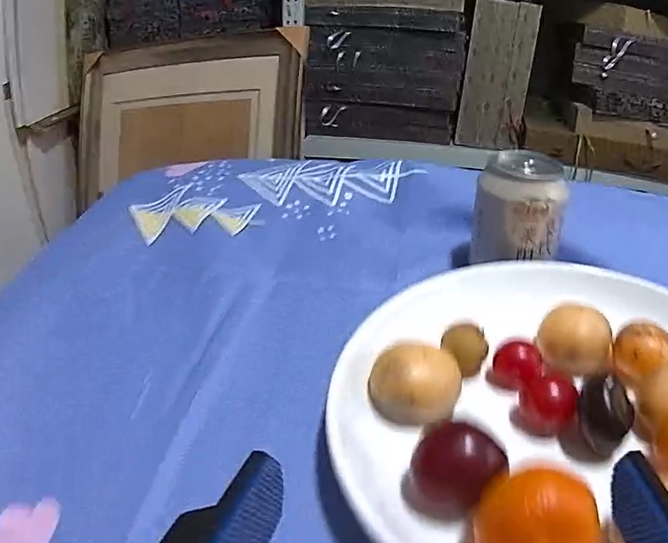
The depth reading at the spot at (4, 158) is 115.4 cm.
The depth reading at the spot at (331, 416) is 22.0 cm.
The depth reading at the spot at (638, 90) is 107.3 cm.
